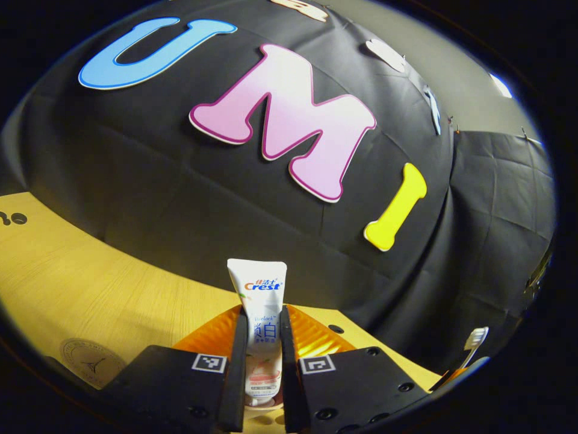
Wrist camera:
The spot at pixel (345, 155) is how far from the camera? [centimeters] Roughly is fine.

About 40 centimeters

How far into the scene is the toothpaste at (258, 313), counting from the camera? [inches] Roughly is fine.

About 4 inches

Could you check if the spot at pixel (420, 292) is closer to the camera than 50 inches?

Yes

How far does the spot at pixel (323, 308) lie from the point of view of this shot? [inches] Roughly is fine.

About 23 inches

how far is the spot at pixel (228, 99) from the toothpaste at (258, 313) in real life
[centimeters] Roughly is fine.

About 35 centimeters

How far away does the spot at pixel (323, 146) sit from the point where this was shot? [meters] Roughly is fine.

About 0.37 meters

